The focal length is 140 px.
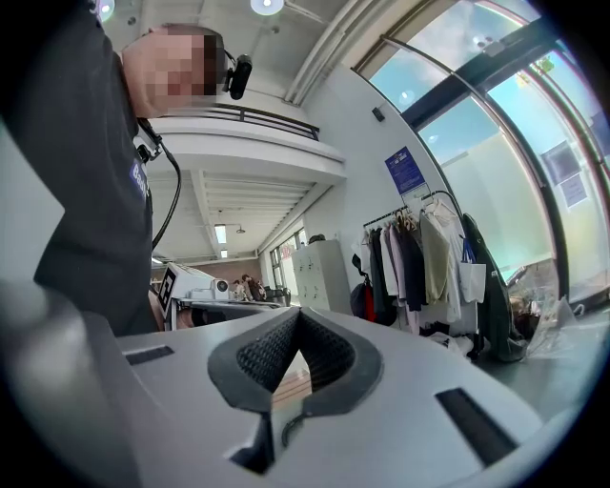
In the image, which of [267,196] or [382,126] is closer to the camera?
[382,126]

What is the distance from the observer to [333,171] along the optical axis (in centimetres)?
186.8

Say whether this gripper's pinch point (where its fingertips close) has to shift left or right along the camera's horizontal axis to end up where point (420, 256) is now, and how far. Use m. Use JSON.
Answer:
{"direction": "right", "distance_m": 0.876}

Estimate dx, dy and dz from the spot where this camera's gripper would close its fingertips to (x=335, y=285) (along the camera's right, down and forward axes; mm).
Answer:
(494, 614, 1847)

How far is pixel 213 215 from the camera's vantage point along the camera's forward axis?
8.990 ft

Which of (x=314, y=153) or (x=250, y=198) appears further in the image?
(x=250, y=198)

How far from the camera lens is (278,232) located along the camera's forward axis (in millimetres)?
4124

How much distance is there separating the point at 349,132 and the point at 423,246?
1.893m

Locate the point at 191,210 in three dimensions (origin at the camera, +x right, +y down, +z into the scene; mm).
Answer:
(-2139, -548, 2362)

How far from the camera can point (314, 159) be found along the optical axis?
5.755ft

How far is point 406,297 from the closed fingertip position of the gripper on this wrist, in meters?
1.199

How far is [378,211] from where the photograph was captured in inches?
61.44

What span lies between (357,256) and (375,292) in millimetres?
511

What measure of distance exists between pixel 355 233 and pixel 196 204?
9.015 ft

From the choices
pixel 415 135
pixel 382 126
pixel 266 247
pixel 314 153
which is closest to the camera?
pixel 415 135

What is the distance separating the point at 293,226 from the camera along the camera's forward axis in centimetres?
357.3

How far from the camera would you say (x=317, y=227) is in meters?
2.648

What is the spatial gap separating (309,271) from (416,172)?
1.876m

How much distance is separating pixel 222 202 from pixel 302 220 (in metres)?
1.650

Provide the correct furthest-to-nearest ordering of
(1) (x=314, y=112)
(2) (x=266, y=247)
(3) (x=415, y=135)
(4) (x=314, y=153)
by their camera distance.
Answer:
(2) (x=266, y=247) → (1) (x=314, y=112) → (4) (x=314, y=153) → (3) (x=415, y=135)

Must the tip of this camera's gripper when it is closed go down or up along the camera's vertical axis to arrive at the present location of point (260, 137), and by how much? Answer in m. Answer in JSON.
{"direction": "up", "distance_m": 1.189}

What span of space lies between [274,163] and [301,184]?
1.015 meters

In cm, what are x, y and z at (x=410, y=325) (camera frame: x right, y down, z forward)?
(94.7, 76.0, 96.4)

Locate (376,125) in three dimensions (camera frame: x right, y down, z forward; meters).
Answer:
(0.928, -1.412, 1.401)

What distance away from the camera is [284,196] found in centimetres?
274.0

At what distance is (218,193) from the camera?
214.8cm
